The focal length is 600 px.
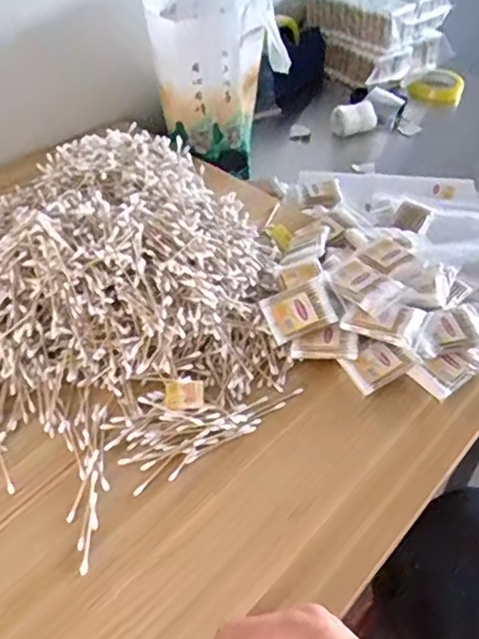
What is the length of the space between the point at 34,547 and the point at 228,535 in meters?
0.178

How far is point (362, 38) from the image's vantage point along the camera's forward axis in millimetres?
1286

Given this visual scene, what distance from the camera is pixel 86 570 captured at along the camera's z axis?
0.528 metres

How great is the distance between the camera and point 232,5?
110.3 cm

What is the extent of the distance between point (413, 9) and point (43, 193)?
92.3 centimetres

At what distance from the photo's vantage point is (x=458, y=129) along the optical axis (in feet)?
5.003

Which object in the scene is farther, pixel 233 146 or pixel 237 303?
pixel 233 146

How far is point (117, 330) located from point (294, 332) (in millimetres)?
201

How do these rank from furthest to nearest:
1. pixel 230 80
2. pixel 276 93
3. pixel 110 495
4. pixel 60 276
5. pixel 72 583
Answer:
pixel 276 93, pixel 230 80, pixel 60 276, pixel 110 495, pixel 72 583

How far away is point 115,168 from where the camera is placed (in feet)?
2.487

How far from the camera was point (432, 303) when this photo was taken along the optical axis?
28.26 inches

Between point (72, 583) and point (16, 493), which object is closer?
point (72, 583)

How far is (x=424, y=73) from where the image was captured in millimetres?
1366

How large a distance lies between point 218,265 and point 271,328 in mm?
96

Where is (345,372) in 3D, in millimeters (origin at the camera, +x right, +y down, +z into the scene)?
(126, 63, 697)

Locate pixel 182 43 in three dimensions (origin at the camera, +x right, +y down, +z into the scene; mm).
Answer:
(-79, -398, 911)

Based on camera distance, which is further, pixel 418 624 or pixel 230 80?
pixel 230 80

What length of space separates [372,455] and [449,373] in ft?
0.435

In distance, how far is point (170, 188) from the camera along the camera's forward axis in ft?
2.497

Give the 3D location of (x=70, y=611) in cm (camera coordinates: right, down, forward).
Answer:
(-14.3, 25.0, 50.8)

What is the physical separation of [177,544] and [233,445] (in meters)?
0.115

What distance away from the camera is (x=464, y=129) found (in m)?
1.515

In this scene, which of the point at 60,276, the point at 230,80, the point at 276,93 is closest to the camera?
the point at 60,276
